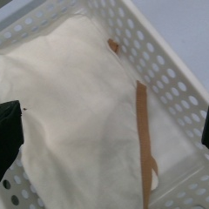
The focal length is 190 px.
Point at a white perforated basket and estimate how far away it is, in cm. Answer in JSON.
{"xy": [170, 82], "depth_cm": 16.6}
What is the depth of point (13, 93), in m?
0.22
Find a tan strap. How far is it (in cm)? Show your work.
Location: (143, 134)
Edge pixels: (143, 84), (150, 191)
Apparent size = √((150 − 143)² + (191 − 84)²) = 107 px
True size ≈ 10.4 cm
Distance = focal length × true size / apparent size = 190 × 10.4 / 107 = 18.5 cm
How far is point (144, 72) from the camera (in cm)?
20.0
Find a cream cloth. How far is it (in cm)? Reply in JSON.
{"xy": [71, 126], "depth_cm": 19.5}
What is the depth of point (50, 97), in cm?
20.8
